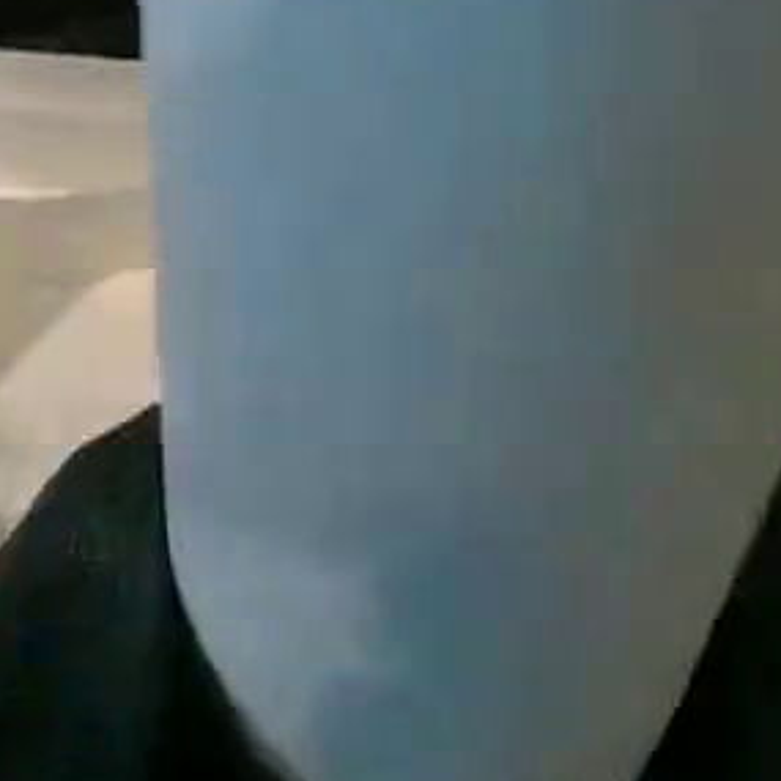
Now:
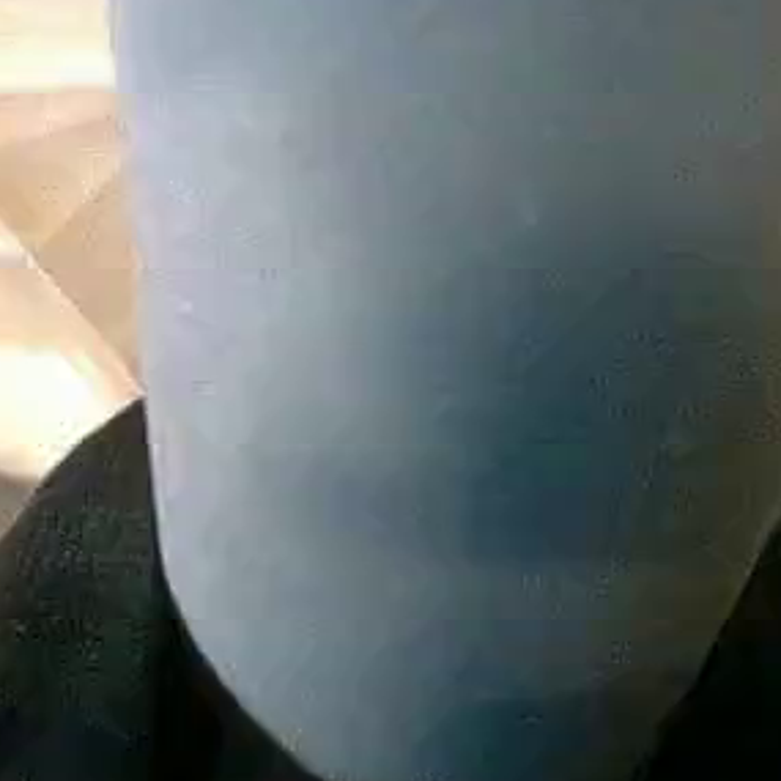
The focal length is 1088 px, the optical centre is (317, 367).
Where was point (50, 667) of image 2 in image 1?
on the gripper
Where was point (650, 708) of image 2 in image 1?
on the gripper
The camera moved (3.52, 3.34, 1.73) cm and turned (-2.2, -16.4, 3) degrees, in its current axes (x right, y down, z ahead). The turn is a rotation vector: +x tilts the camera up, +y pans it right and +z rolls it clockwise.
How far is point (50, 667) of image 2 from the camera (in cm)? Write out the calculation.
In image 1: it moves with the camera, so can't triangulate
Depth by eye ≈ 6.8 cm
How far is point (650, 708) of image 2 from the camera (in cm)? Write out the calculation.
In image 1: it moves with the camera, so can't triangulate
Depth by eye ≈ 7.0 cm
